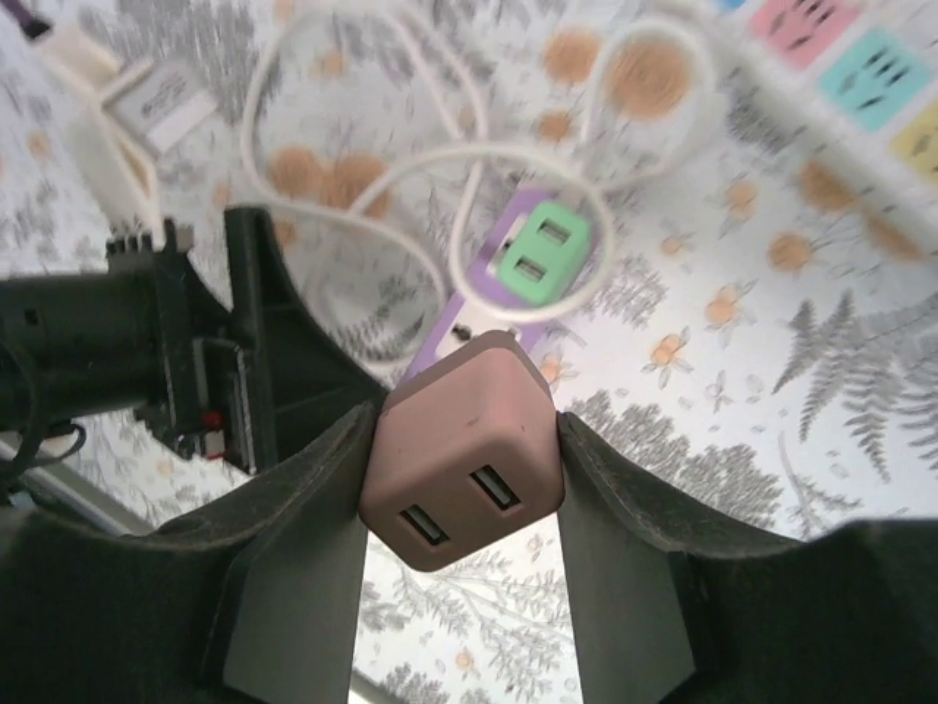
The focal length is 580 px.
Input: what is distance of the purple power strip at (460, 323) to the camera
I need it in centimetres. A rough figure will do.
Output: 29
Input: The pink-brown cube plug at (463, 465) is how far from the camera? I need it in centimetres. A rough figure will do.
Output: 11
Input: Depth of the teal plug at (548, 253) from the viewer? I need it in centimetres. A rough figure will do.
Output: 24
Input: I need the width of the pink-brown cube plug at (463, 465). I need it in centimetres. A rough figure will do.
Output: 5
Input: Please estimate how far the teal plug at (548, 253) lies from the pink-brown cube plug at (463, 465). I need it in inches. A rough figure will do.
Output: 6
